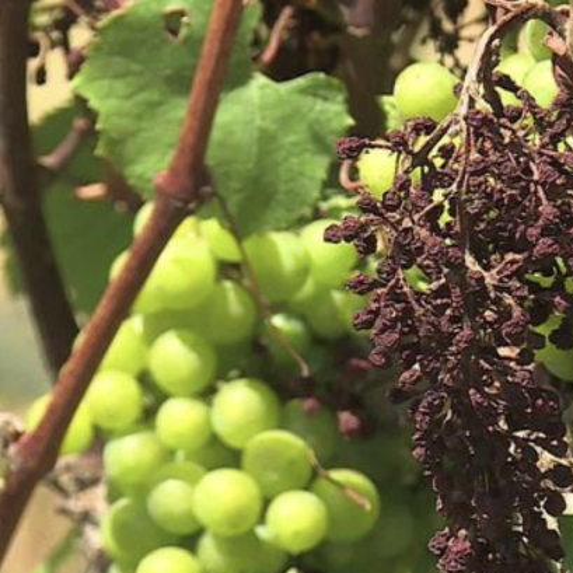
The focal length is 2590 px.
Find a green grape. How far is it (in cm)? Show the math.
Pixel: (238, 558)
Edges: (196, 554), (287, 563)
Span in the image = sqrt((287 - 196)**2 + (563 - 554)**2) = 91 px
True span ~ 1.9 cm
Depth = focal length * true span / span in the image = 2590 * 1.9 / 91 = 54.1 cm
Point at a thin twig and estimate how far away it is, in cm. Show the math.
Pixel: (67, 147)
Edges: (42, 180), (91, 118)
Span in the image = sqrt((91 - 42)**2 + (180 - 118)**2) = 79 px
True span ~ 1.9 cm
Depth = focal length * true span / span in the image = 2590 * 1.9 / 79 = 62.3 cm
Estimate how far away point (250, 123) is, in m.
0.552
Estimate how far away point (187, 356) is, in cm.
54.2
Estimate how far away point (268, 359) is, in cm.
55.9
